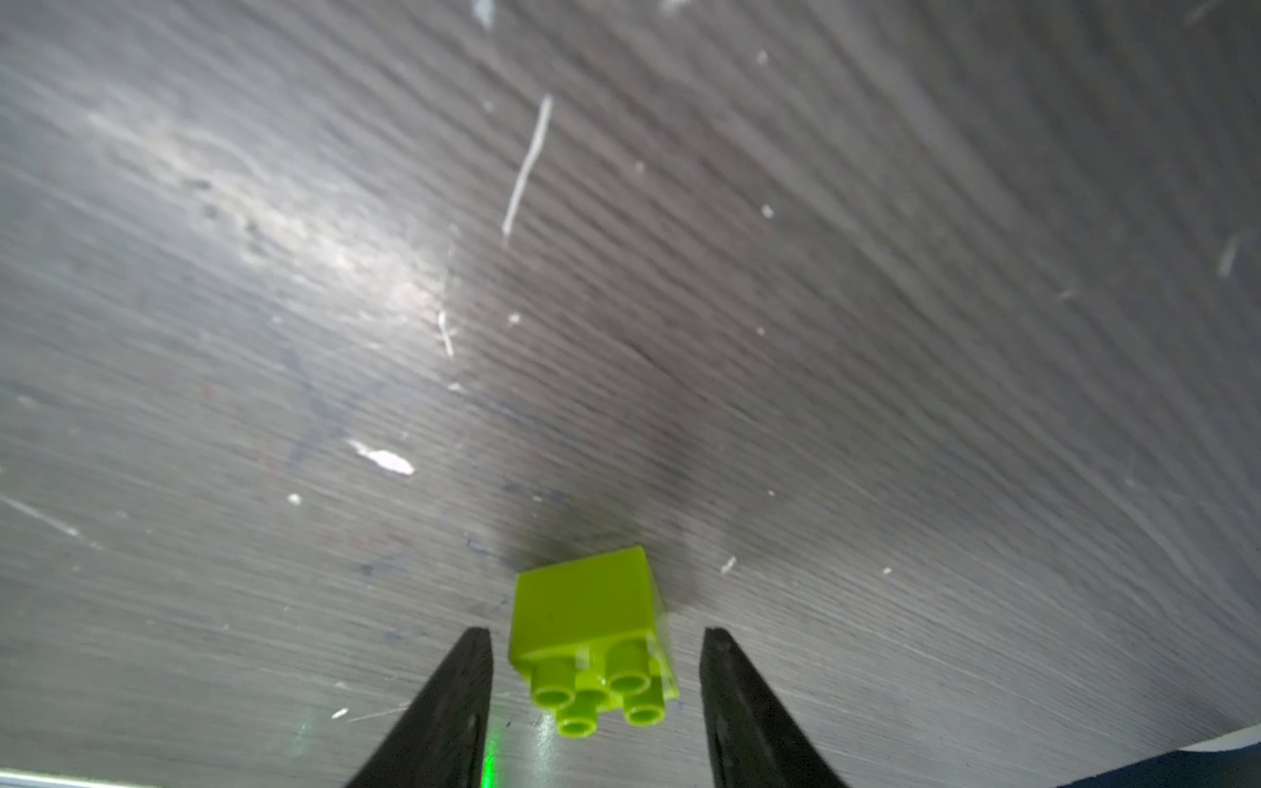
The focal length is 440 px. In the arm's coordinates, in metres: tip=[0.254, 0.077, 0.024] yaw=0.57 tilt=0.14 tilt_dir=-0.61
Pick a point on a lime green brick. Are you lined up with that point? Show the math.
Lime green brick: pixel (588, 647)
Where the gripper would land: (613, 649)
Gap right in the picture ≈ -0.005 m
Gap up in the picture ≈ 0.004 m
Picture right, in the arm's axes = (cos(yaw), sin(yaw)) = (cos(0.57), sin(0.57)) = (0.842, 0.540)
Picture up, in the arm's axes = (-sin(yaw), cos(yaw)) = (-0.540, 0.842)
Move = gap right × picture right + gap up × picture up = -0.005 × (0.842, 0.540) + 0.004 × (-0.540, 0.842) = (-0.006, 0.001) m
New position = tip + move = (0.254, 0.077) + (-0.006, 0.001) = (0.248, 0.078) m
Length of the move = √((-0.006)² + 0.001²) = 0.006 m
Lined up (within 0.02 m)? 0.006 < 0.02, so yes
